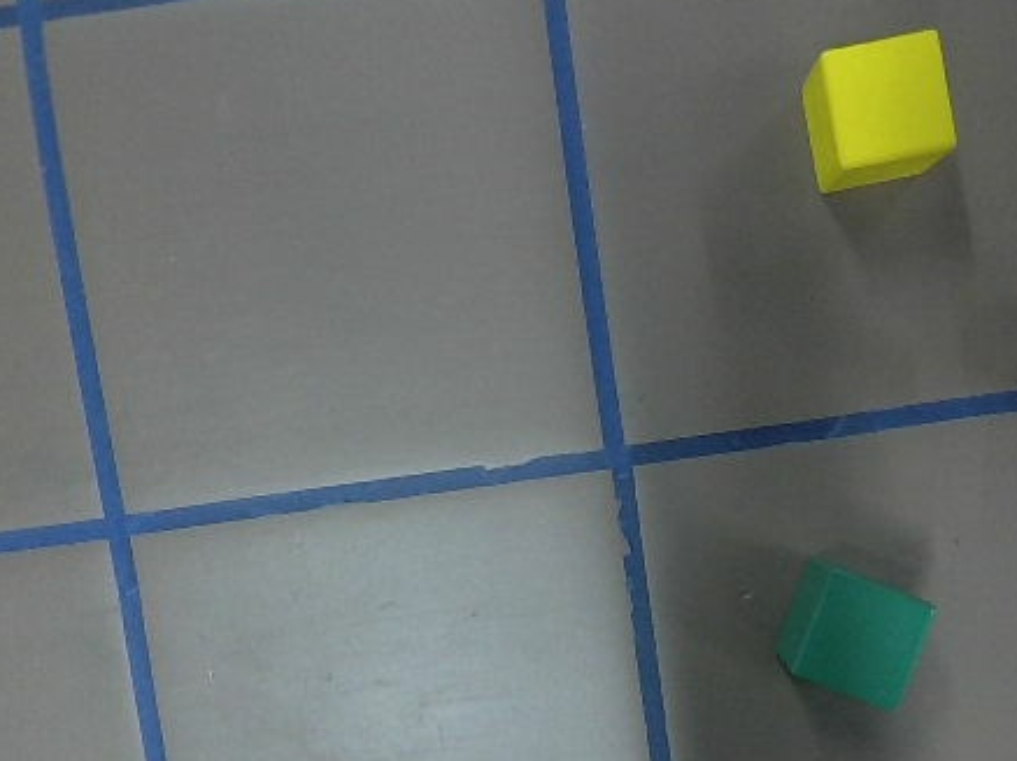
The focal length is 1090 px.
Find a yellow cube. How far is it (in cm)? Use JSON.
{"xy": [878, 110], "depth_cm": 44.6}
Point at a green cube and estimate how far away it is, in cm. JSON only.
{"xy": [852, 638], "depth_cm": 46.4}
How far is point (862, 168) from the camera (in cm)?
45.8
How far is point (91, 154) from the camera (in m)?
0.490
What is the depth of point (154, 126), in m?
0.488
